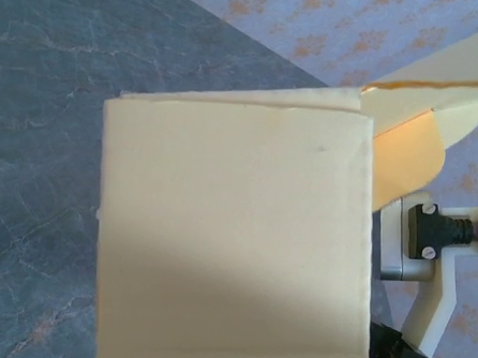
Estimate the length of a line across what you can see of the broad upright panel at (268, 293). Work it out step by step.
Real size ≈ 3.9 cm
Edges: (98, 293), (369, 293)
Apparent size = 369 - 98 = 271 px
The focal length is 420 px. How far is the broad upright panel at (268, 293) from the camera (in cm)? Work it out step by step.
Depth = focal length * real size / apparent size = 420 * 3.9 / 271 = 6.0 cm
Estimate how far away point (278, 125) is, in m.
0.06
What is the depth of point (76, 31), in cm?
34.0
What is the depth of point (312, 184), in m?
0.06
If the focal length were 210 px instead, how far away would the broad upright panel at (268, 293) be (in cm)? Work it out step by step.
Depth = focal length * real size / apparent size = 210 * 3.9 / 271 = 3.0 cm
